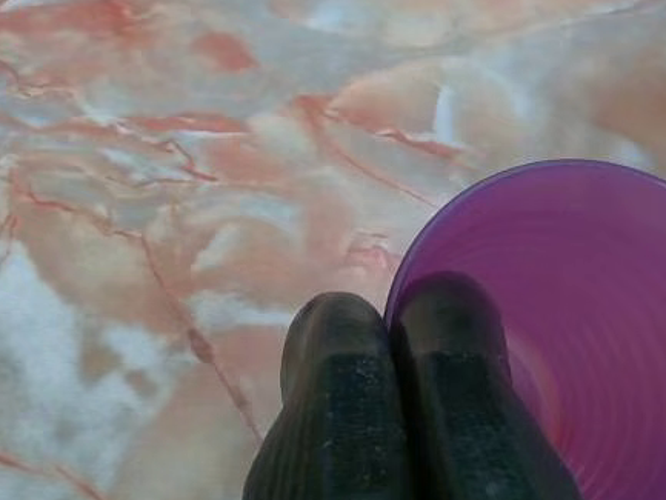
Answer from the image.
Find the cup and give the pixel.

<631, 383>

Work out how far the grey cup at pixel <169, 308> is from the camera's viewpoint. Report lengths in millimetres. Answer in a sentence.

There isn't a grey cup in this view.

